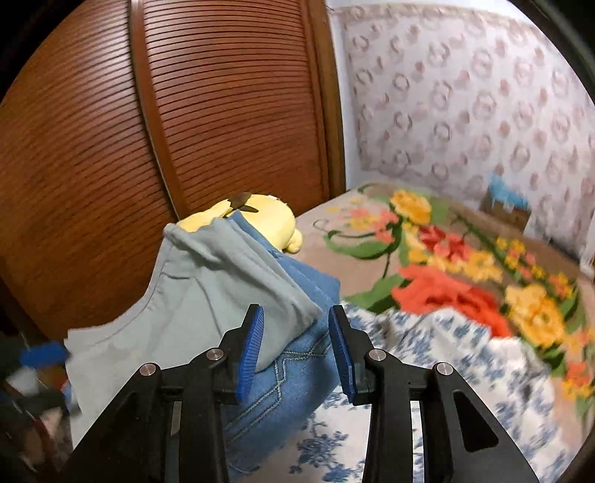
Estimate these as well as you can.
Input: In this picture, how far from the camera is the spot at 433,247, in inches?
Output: 26.7 inches
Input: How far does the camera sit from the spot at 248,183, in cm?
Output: 88.9 centimetres
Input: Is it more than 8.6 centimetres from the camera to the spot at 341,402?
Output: yep
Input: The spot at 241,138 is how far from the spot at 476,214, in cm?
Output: 108.6 centimetres
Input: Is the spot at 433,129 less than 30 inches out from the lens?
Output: nope
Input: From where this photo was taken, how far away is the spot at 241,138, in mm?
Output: 779 millimetres
